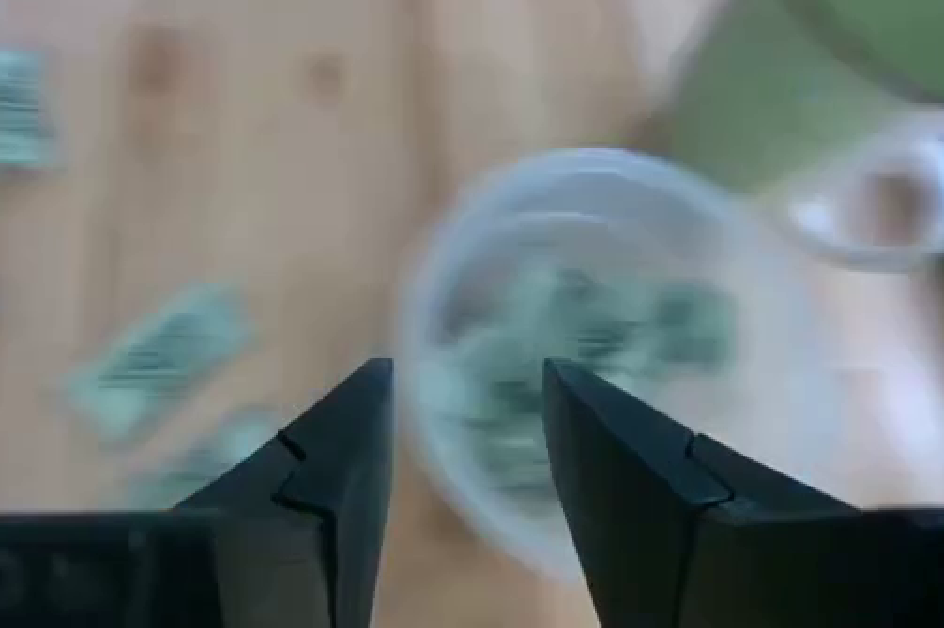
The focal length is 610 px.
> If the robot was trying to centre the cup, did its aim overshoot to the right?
no
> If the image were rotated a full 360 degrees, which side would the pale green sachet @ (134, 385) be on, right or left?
left
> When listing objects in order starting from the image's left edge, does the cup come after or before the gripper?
after
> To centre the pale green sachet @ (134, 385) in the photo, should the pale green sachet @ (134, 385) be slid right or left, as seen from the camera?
right
